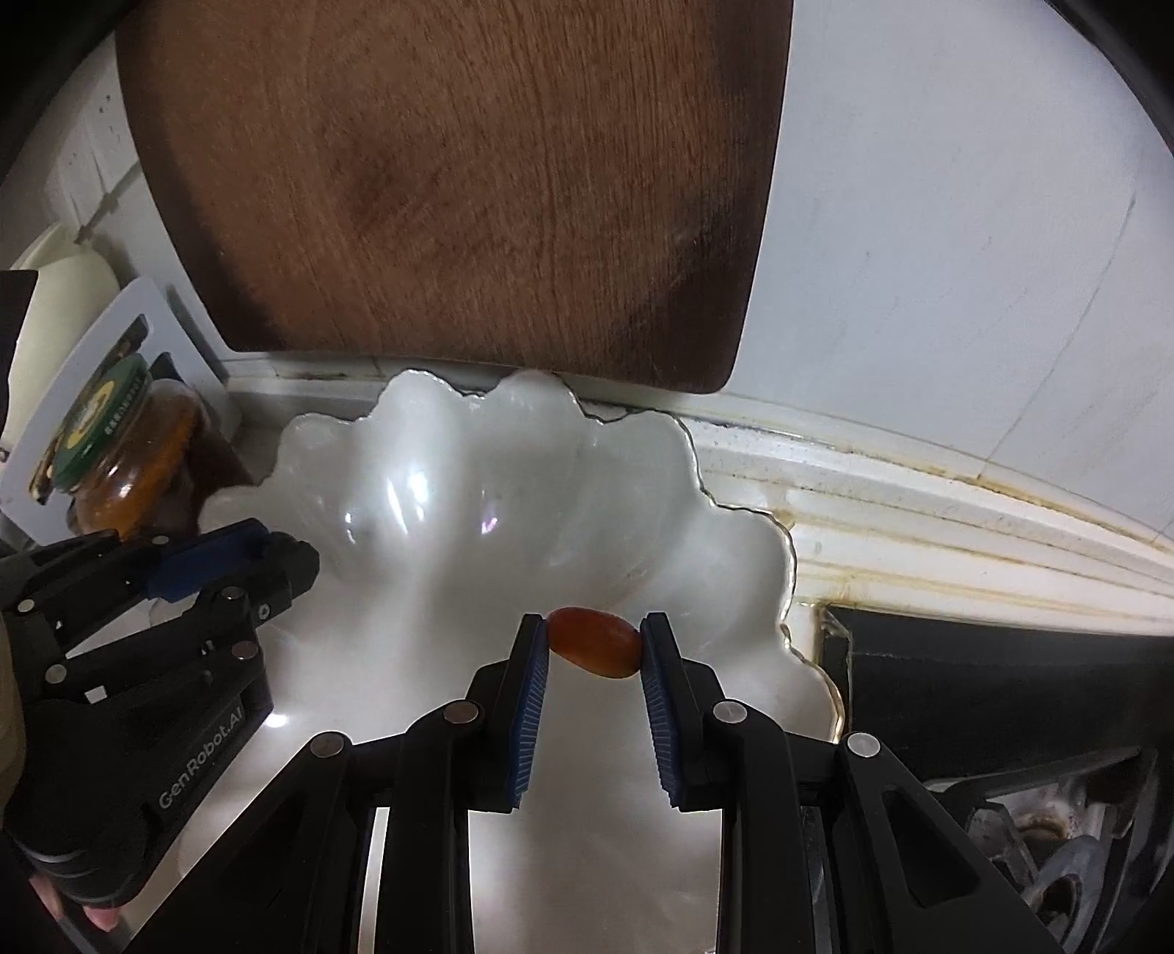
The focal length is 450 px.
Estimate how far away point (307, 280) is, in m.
0.140
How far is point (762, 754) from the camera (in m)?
0.061
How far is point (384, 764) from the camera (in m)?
0.063
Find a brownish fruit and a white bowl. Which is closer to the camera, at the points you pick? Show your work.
Brownish fruit: at (601, 643), depth ≈ 11.3 cm
White bowl: at (454, 514), depth ≈ 21.6 cm
Compare the depths: 11.3 < 21.6
Closer: brownish fruit
